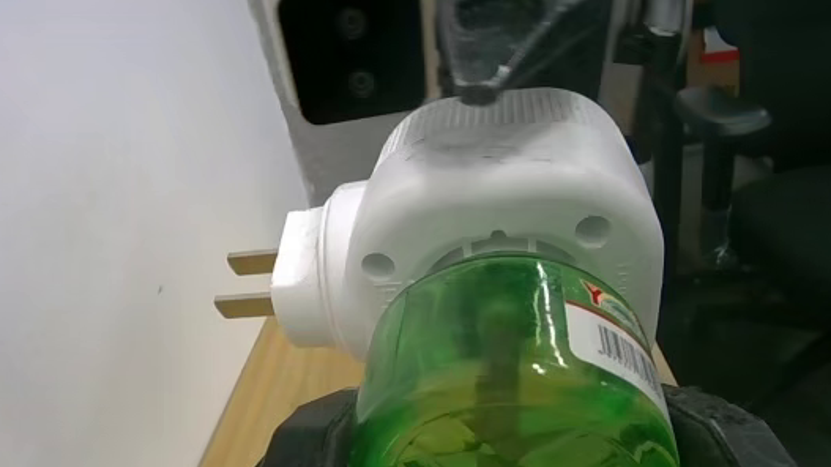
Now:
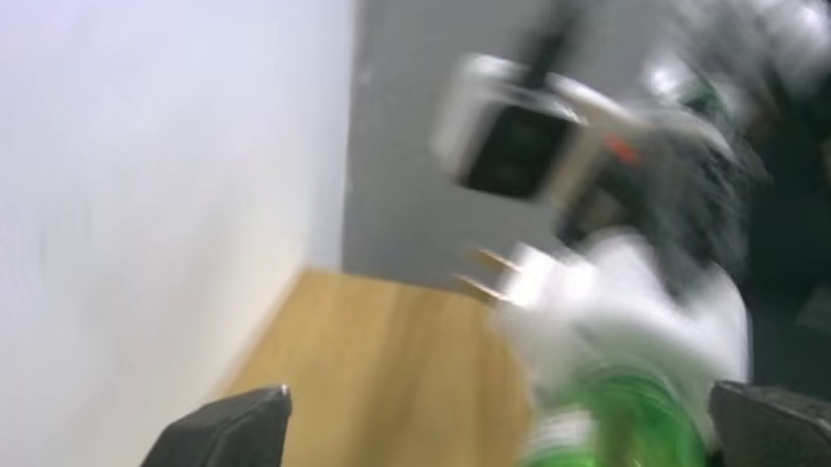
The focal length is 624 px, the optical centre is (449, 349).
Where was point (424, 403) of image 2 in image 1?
hidden
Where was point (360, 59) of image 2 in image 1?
[272, 54]
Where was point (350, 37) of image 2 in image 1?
[251, 34]
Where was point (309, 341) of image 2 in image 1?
[312, 364]
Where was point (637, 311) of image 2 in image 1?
moved
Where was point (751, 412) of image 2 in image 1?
on the gripper
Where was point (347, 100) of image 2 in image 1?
[279, 103]
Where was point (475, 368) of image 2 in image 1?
hidden
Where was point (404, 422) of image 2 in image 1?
hidden
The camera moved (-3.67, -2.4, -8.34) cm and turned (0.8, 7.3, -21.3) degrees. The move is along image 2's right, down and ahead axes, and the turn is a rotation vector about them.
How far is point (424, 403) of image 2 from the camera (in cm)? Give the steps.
Match in image 1: hidden, so can't triangulate
Depth by eye ≈ 48.2 cm
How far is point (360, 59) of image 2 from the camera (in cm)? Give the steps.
Match in image 1: (272, 54)
Lens distortion: small
Without the rotation = (272, 54) rotated by (-0.8, -7.3, 21.3) degrees = (310, -5)
Shift in y = -5 − 59 = -64 px
Pixels from centre = -5 − 349 = -354 px
Depth = (focal length × move down − pixels from centre × move ahead) ÷ shift = (624 × (-2.4) − (-354) × (-8.34)) ÷ (-64) = (-1497.6 − 2952.36) ÷ (-64) = -4449.96 ÷ (-64) = 69.5 cm
